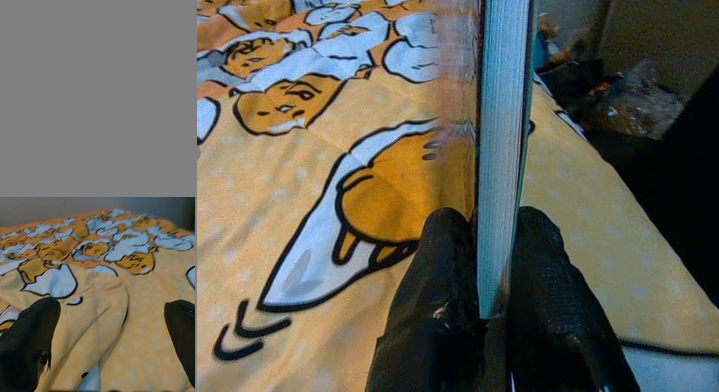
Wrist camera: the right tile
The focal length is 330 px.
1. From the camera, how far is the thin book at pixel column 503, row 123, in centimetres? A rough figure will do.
7 cm from the camera.
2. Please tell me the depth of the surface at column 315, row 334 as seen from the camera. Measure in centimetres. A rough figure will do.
I'd say 20 cm.
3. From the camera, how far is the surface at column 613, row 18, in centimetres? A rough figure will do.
Somewhere near 109 cm.
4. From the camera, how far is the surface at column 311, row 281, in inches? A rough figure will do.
The camera is 9 in from the surface at column 311, row 281.
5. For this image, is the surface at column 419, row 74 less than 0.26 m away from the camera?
no
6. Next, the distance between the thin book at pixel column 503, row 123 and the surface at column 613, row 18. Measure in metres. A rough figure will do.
About 1.28 m, straight-line.
